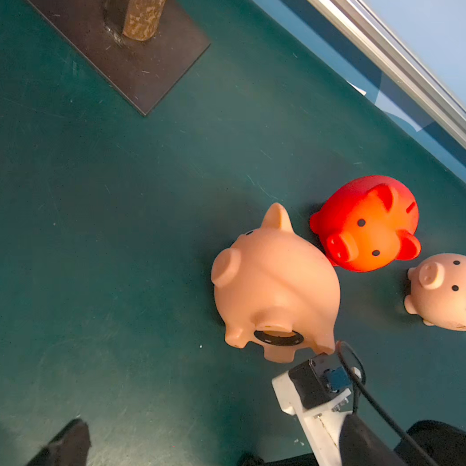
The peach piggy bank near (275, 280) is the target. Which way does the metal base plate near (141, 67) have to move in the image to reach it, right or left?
right
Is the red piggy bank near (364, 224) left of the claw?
no
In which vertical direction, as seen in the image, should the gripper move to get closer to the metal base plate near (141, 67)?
up
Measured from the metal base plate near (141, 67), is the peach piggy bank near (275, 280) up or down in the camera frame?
down
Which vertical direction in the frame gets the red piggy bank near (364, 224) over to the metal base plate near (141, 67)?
up
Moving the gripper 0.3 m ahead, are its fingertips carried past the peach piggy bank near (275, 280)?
yes
